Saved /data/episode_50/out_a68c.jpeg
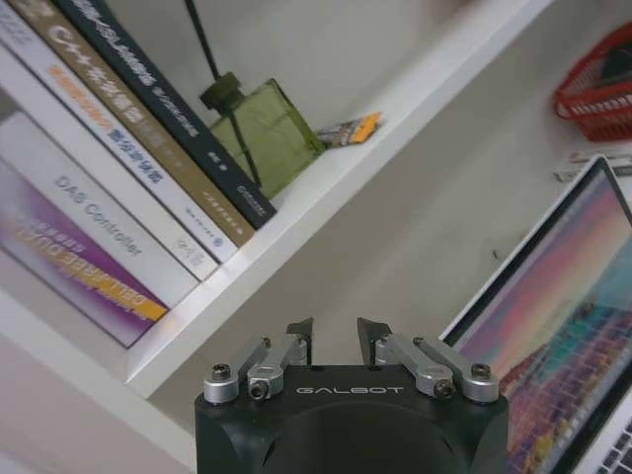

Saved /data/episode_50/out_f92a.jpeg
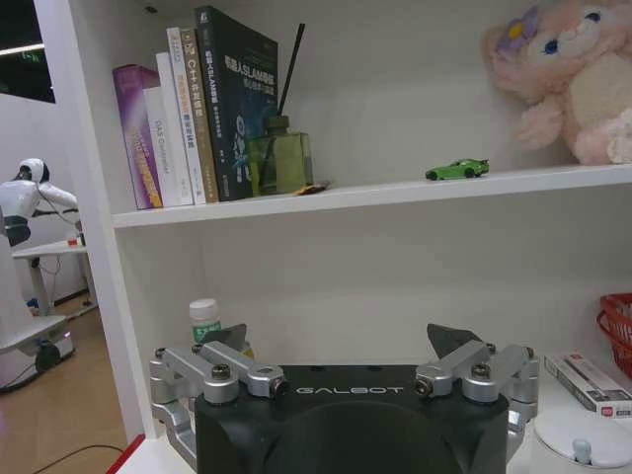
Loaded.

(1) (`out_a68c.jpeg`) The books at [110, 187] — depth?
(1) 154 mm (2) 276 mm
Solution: 2
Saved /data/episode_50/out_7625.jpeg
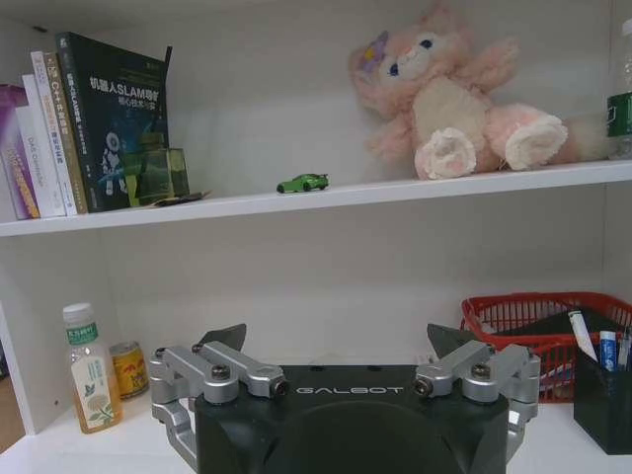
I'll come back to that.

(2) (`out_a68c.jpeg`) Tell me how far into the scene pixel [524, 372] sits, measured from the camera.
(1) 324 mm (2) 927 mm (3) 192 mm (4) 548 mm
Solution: 1
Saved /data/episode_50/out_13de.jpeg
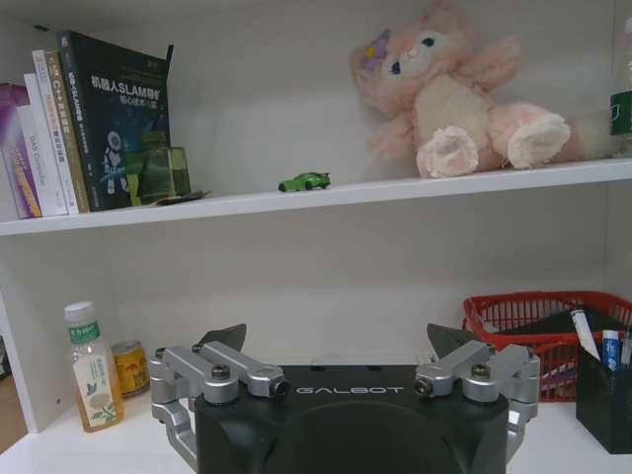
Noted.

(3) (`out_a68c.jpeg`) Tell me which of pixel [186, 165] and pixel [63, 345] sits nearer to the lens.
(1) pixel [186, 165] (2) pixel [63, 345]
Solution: 2
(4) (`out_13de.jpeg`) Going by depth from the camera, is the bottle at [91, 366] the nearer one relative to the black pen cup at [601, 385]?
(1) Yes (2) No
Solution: 2
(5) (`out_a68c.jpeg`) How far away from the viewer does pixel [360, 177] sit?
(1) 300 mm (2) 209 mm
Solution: 1
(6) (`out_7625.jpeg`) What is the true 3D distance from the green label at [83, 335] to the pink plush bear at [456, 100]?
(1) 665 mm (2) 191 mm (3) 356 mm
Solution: 1
